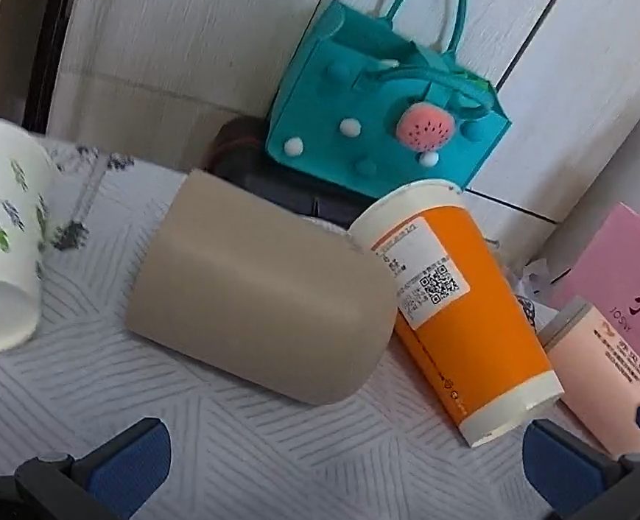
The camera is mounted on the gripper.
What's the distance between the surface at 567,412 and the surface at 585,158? My estimate is 84.6cm.
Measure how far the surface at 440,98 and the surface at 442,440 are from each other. roughly 50.7cm
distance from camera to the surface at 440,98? 67.0cm from the camera.
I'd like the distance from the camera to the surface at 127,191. About 30.3cm from the camera.
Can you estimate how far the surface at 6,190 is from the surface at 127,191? I'd say 11.4cm.
